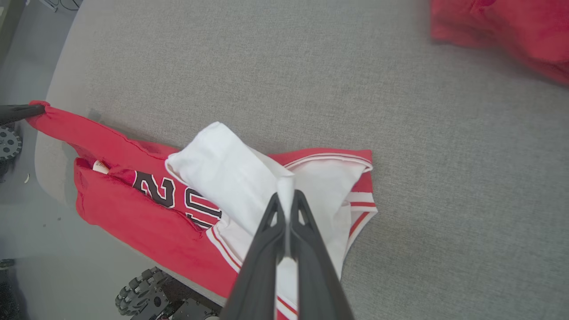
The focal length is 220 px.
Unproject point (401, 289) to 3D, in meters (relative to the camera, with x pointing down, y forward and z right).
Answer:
(0.101, 0.169, 0.091)

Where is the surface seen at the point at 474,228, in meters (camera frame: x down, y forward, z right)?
(0.050, 0.154, 0.136)

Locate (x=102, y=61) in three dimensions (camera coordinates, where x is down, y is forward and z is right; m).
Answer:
(-0.164, 0.356, -0.304)

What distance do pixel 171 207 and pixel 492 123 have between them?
0.312m

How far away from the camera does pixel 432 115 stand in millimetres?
171

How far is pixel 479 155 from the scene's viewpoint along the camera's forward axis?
0.157m

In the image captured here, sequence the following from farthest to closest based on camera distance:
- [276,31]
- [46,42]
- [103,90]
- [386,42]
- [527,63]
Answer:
1. [46,42]
2. [103,90]
3. [276,31]
4. [386,42]
5. [527,63]

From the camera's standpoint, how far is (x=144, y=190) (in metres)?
0.272

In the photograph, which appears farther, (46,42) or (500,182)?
(46,42)

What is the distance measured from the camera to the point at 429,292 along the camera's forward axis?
161mm

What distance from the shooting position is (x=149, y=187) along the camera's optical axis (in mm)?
269

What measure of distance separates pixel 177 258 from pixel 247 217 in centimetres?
18.3

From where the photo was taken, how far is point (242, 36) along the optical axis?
0.814 ft

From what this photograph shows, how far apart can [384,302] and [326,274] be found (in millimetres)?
157

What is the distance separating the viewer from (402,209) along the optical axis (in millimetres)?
171

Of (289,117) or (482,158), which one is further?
(289,117)

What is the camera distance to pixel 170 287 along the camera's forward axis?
50.3cm

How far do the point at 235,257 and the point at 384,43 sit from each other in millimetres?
238

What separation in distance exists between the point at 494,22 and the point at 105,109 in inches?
17.62

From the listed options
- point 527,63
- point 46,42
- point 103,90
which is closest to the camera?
point 527,63

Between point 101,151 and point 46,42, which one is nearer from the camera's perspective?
point 101,151

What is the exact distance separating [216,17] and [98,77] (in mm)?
241

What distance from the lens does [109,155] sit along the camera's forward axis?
0.272 meters
